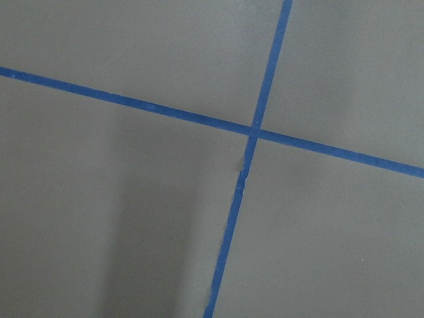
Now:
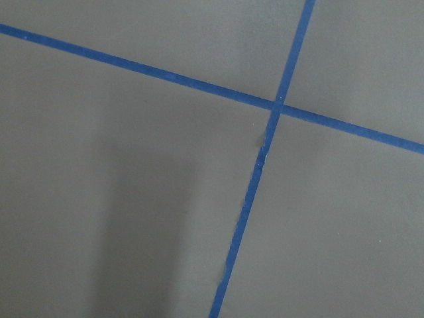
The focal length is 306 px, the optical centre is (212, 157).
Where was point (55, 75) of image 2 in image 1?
[41, 111]
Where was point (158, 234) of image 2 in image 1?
[144, 259]
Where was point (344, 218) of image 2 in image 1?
[325, 237]
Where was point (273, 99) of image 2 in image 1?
[250, 125]
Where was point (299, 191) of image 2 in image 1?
[279, 212]
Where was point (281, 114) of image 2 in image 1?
[259, 139]
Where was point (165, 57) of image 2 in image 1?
[145, 89]
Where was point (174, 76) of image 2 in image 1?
[154, 106]
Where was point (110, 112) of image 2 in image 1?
[95, 144]
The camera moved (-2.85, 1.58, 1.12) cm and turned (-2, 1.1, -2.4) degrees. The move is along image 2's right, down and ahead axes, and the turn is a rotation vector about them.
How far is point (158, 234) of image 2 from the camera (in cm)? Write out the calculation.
Same point in image 1: (144, 259)
Lens distortion: small
Corrected for the turn = (144, 259) rotated by (2, -1.1, 2.4) degrees = (135, 245)
Shift in x = 135 - 158 = -23 px
Pixels from centre = 135 - 212 = -77 px
Depth = (focal length * move right - pixels from centre * move ahead) / shift = (306 * (-2.85) - (-77) * 1.12) / (-23) = (-872.1 - (-86.24)) / (-23) = -785.86 / (-23) = 34.2 cm
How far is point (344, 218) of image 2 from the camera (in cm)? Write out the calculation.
Same point in image 1: (325, 237)
Lens distortion: small
Corrected for the turn = (325, 237) rotated by (2, -1.1, 2.4) degrees = (314, 230)
Shift in x = 314 - 344 = -30 px
Pixels from centre = 314 - 212 = 102 px
Depth = (focal length * move right - pixels from centre * move ahead) / shift = (306 * (-2.85) - 102 * 1.12) / (-30) = (-872.1 - 114.24) / (-30) = -986.34 / (-30) = 32.9 cm
